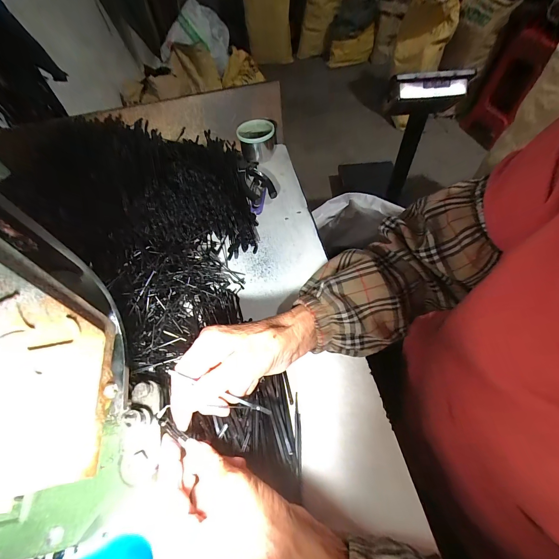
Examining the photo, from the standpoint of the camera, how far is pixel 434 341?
1.065ft

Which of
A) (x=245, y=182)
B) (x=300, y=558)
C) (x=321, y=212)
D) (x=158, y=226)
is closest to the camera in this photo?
(x=300, y=558)

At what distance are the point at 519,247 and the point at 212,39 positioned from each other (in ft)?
7.400

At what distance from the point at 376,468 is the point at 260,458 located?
10.8 centimetres

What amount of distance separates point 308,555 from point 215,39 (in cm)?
238.7

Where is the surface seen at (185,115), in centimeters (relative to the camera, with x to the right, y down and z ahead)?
(-17.1, -29.9, 49.9)

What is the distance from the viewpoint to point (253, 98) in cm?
48.4

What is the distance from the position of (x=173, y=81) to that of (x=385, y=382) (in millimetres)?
1653

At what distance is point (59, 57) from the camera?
1.353m

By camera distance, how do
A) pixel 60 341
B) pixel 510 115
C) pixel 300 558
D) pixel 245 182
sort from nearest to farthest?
pixel 60 341 < pixel 300 558 < pixel 245 182 < pixel 510 115

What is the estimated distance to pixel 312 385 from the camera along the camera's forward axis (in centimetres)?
29.4

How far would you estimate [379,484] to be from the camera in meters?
0.250

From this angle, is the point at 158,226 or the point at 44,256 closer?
the point at 44,256

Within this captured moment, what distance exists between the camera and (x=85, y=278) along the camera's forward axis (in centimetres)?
20.6

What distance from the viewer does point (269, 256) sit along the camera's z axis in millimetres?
404

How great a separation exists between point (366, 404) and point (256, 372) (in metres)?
0.124

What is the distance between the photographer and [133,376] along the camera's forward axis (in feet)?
1.026

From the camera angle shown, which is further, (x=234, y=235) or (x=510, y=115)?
(x=510, y=115)

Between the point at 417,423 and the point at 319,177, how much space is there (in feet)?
5.245

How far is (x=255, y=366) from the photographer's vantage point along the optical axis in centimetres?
24.2

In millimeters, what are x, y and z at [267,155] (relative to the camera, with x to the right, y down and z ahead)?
(-23, -247, 545)

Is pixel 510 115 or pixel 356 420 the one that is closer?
pixel 356 420

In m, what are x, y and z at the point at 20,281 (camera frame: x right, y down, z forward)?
(-0.113, 0.001, 0.120)
